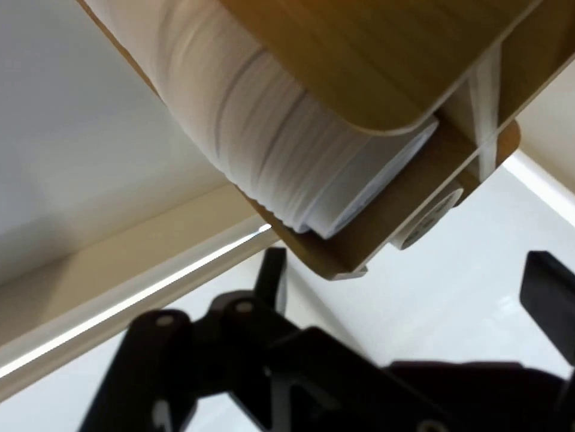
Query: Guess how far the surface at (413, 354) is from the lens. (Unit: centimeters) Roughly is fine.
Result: 95 cm
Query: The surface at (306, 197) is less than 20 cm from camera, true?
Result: Yes
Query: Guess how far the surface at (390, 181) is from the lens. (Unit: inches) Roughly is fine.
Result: 8 in
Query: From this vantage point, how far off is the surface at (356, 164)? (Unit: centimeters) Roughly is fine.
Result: 16 cm
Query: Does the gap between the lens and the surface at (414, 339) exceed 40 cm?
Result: Yes
